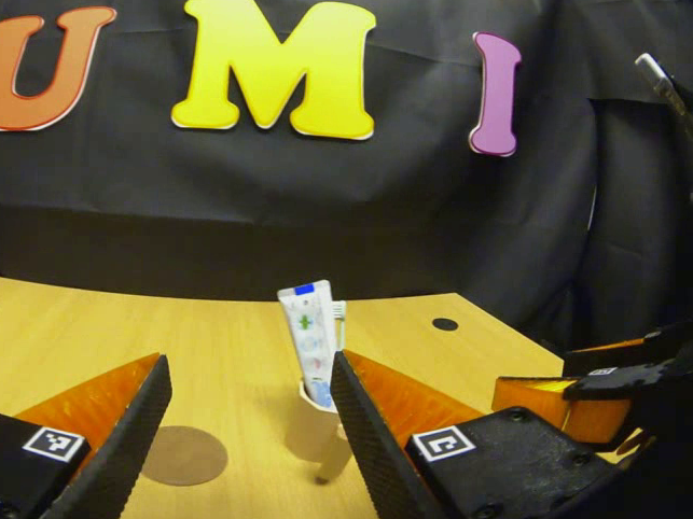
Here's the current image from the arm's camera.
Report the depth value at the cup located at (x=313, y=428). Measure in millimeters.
The camera is 288mm from the cup located at (x=313, y=428).
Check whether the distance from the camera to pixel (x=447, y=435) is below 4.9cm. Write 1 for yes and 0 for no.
0
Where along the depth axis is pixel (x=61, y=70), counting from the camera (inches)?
Somewhere near 13.8in.
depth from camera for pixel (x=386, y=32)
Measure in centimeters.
It's about 52.4cm away.
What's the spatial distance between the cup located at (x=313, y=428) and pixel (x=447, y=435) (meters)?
I get 0.245m.
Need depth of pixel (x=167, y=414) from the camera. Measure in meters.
Maybe 0.319m.
